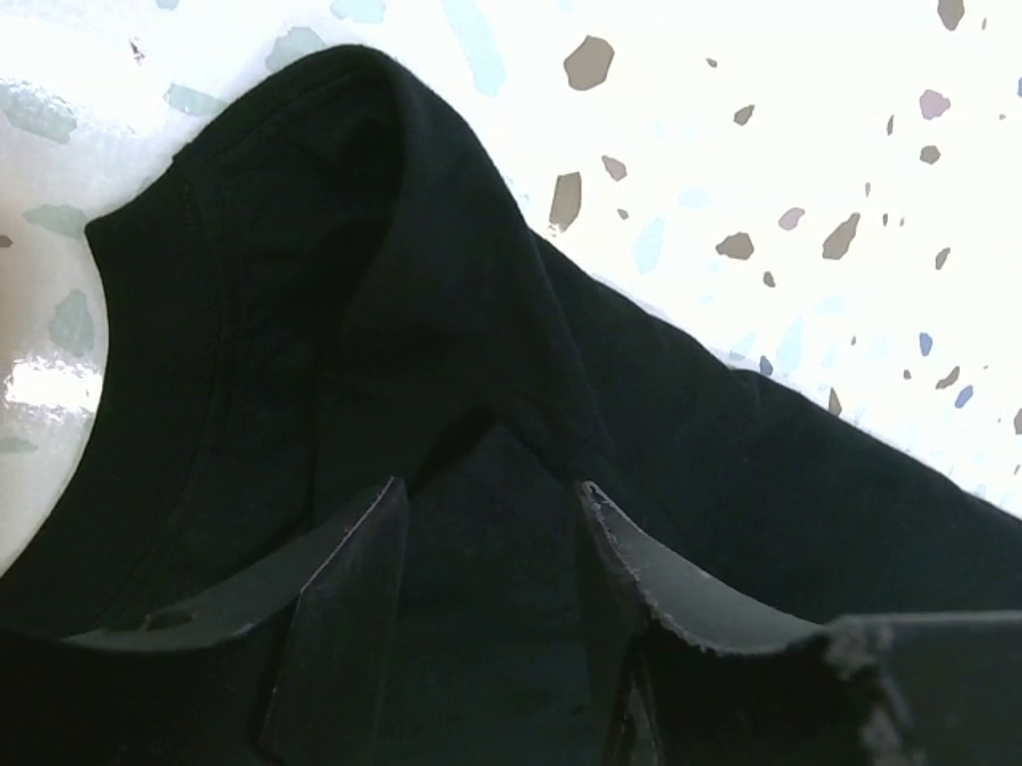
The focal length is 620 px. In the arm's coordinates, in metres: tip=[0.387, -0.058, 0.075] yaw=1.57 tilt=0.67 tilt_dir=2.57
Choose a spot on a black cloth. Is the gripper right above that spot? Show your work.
Black cloth: pixel (342, 311)
Where the gripper would land: (422, 418)
Gap right in the picture ≈ -0.022 m
Gap up in the picture ≈ 0.035 m
Picture right, in the arm's axes = (cos(yaw), sin(yaw)) = (cos(1.57), sin(1.57)) = (0.001, 1.000)
Picture up, in the arm's axes = (-sin(yaw), cos(yaw)) = (-1.000, 0.001)
Move = gap right × picture right + gap up × picture up = -0.022 × (0.001, 1.000) + 0.035 × (-1.000, 0.001) = (-0.035, -0.022) m
Target = tip + move = (0.387, -0.058) + (-0.035, -0.022) = (0.352, -0.080) m
Length of the move = √((-0.035)² + (-0.022)²) = 0.041 m
Lined up (within 0.02 m)? 0.041 ≥ 0.02, so no
